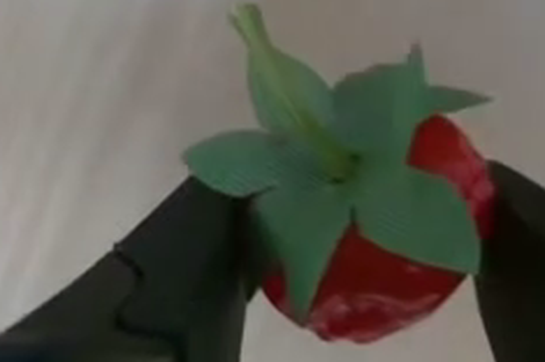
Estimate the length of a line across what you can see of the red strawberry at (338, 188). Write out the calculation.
Physical size ≈ 3.2 cm
Endpoints: (294, 321), (379, 66)
Apparent size = √((379 − 294)² + (321 − 66)²) = 269 px
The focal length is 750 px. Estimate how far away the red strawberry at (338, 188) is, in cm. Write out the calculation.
Distance from the camera = focal length × physical size ÷ apparent size = 750 × 3.2 ÷ 269 = 8.9 cm
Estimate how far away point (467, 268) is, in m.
0.081
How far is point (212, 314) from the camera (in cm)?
6.8
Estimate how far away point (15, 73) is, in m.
0.118
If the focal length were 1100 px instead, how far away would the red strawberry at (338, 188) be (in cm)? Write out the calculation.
Distance from the camera = focal length × physical size ÷ apparent size = 1100 × 3.2 ÷ 269 = 13.1 cm
